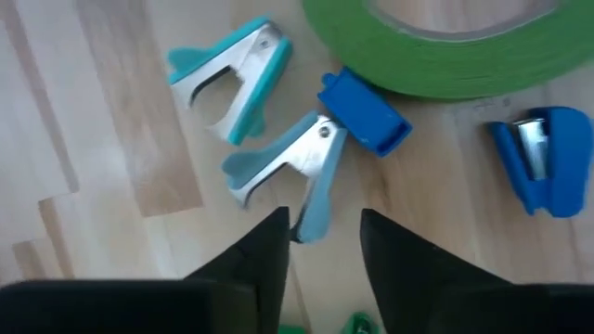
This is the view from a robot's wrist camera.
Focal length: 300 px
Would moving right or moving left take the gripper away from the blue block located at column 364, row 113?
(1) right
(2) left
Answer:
(2)
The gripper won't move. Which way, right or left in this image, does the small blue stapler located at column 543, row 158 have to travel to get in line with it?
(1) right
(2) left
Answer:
(2)
